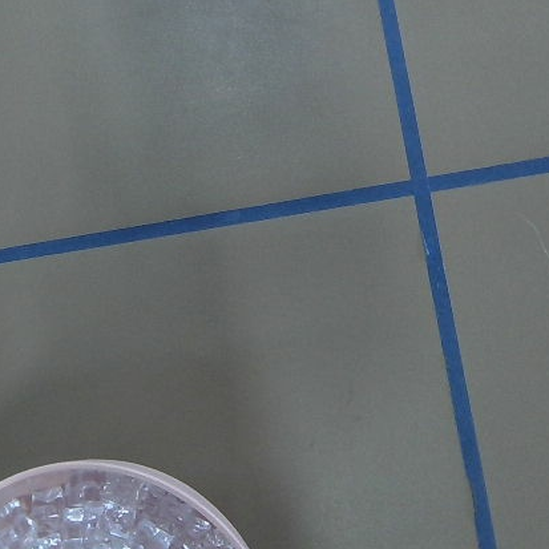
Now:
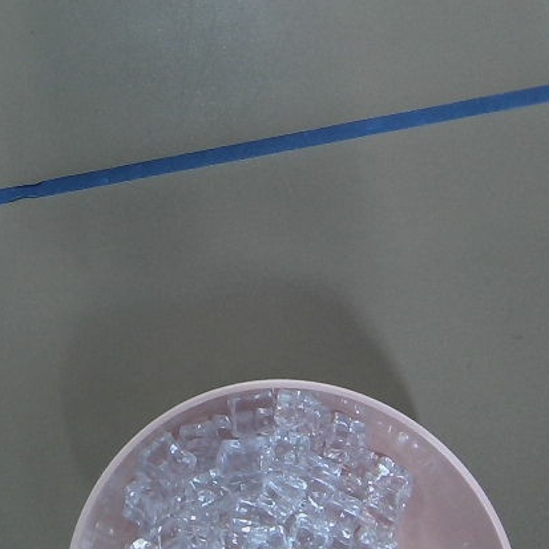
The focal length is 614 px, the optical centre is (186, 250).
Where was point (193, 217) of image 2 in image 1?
[70, 296]
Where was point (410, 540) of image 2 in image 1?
out of view
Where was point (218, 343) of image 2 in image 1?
[87, 413]
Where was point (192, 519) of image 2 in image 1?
out of view
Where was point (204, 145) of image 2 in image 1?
[82, 231]
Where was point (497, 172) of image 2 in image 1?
[343, 263]
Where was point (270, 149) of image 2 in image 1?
[140, 236]
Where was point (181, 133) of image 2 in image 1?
[62, 219]
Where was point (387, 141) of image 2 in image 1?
[244, 232]
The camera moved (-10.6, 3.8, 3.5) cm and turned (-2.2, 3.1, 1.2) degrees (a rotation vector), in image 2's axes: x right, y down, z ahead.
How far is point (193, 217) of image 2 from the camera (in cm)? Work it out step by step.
In image 1: (70, 296)
Lens distortion: small
Corrected for the turn = (70, 296) rotated by (2.2, -3.1, -1.2) degrees = (36, 276)
Parallax in x = 36 - 193 = -157 px
Pixels from centre = 36 - 186 = -150 px
Depth = (focal length · move right - pixels from centre · move ahead) / parallax = (614 · (-10.6) - (-150) · 3.5) / (-157) = (-6508.4 - (-525)) / (-157) = -5983.4 / (-157) = 38.1 cm
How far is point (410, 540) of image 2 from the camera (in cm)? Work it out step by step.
In image 1: out of view, so can't triangulate
Depth ≈ 33.0 cm
